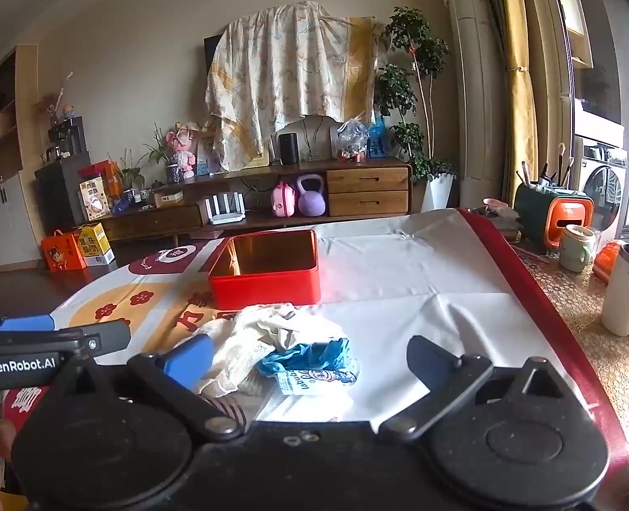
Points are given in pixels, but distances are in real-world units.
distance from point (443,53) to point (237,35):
132.4 centimetres
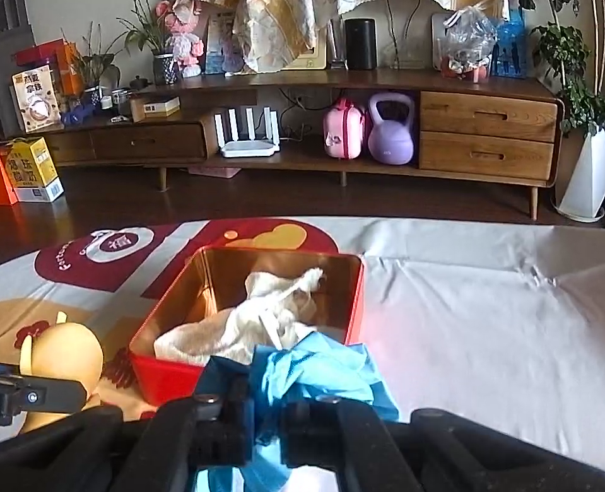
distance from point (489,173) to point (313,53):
82.1 centimetres
